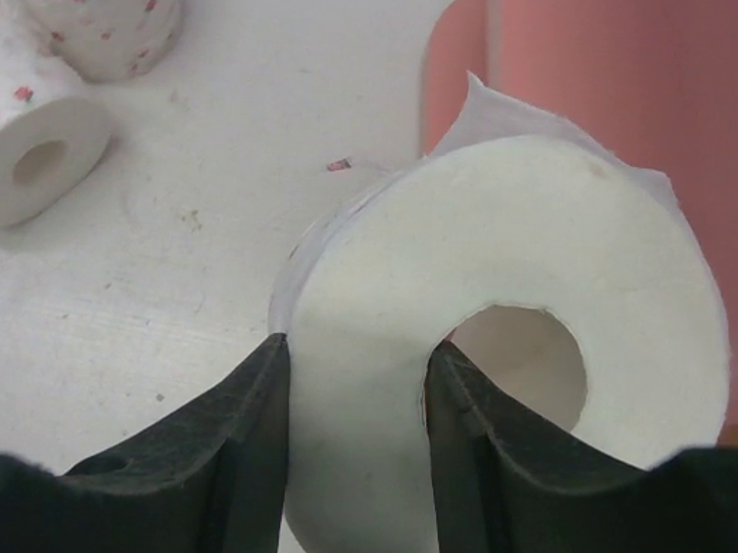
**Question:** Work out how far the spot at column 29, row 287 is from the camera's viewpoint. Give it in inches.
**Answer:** Its depth is about 16.7 in.

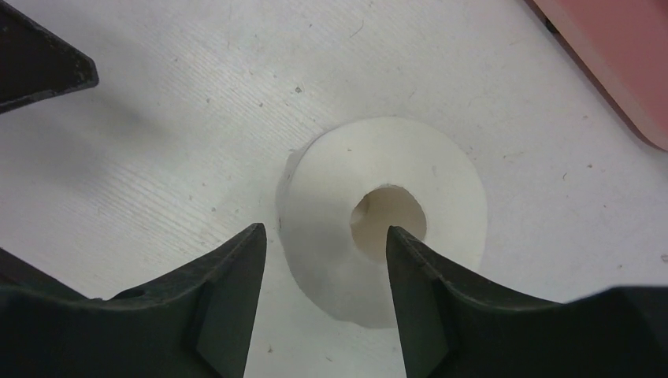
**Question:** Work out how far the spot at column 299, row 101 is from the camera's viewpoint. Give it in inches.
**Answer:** Its depth is about 10.7 in.

